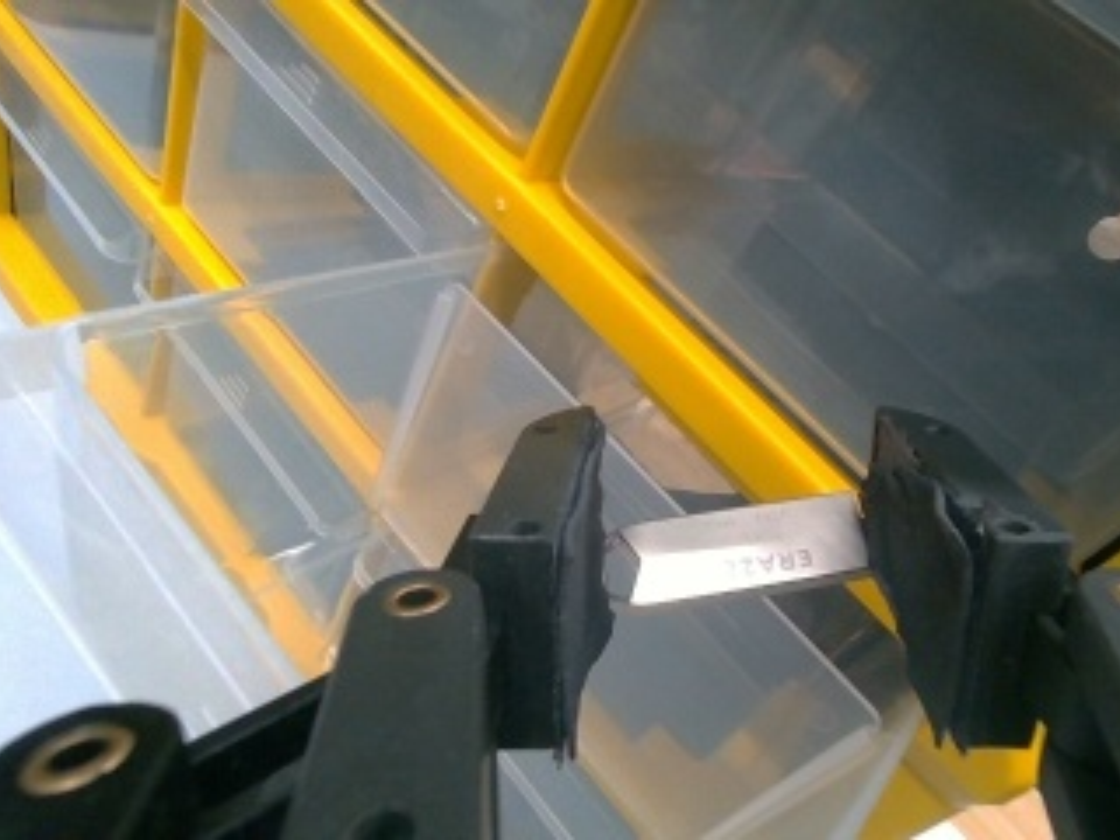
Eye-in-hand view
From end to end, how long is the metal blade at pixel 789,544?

1 inch

